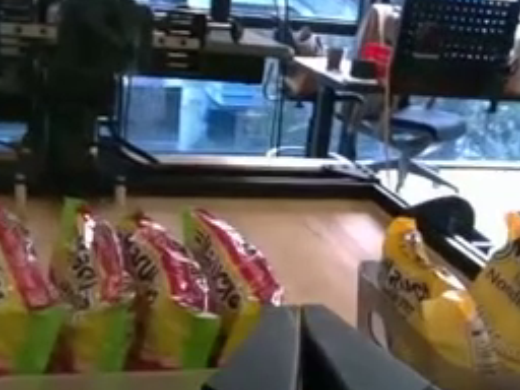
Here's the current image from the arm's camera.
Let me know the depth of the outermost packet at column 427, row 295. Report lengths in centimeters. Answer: 35.0 centimeters
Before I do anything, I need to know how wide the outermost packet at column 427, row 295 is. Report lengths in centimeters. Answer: 3.3 centimeters
